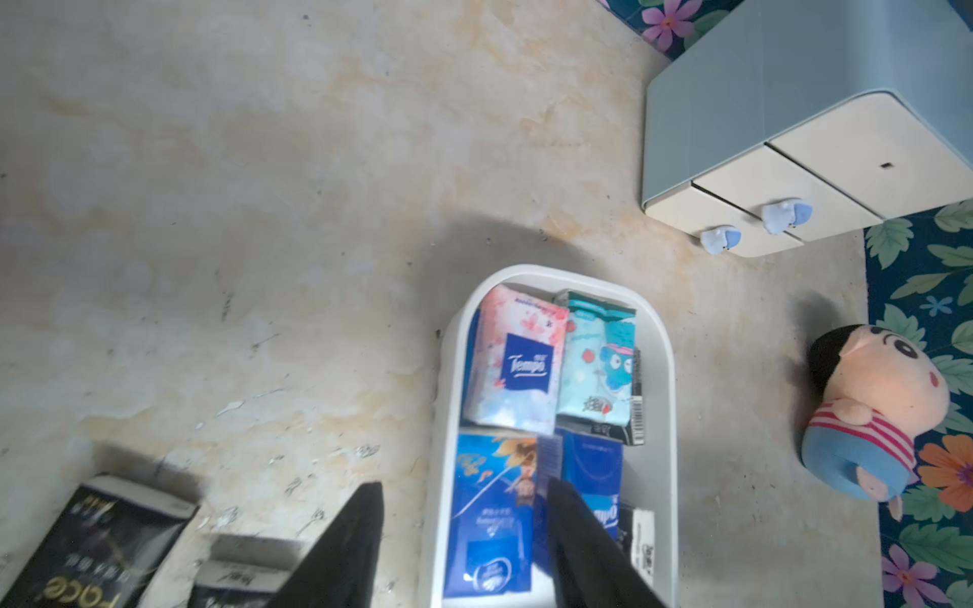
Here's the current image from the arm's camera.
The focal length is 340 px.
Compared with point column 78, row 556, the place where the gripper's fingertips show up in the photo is higher.
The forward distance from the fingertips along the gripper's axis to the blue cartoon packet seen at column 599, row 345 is 12 centimetres.
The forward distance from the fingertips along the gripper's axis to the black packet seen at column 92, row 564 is 2 centimetres.
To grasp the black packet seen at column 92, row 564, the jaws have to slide left.
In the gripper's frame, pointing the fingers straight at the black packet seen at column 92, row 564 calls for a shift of 16 centimetres to the left and 7 centimetres down.
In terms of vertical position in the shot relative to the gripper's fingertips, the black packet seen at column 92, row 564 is further down.
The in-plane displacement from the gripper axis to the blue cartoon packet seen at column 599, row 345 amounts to 8 centimetres to the right and 3 centimetres down.
